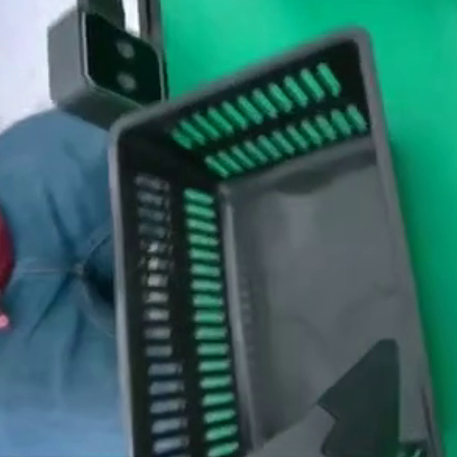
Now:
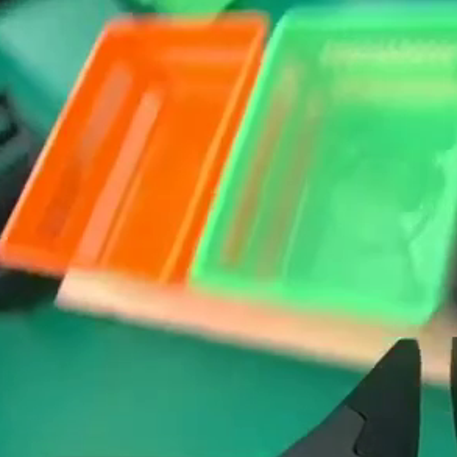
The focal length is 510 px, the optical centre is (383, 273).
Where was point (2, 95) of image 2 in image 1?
out of view
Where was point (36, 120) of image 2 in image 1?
out of view
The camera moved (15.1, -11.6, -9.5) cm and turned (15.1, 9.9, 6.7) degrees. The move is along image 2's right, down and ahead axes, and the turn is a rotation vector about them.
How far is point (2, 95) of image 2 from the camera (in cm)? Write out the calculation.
In image 1: out of view, so can't triangulate
Depth ≈ 37.4 cm
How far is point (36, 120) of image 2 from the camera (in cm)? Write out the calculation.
In image 1: out of view, so can't triangulate
Depth ≈ 43.7 cm
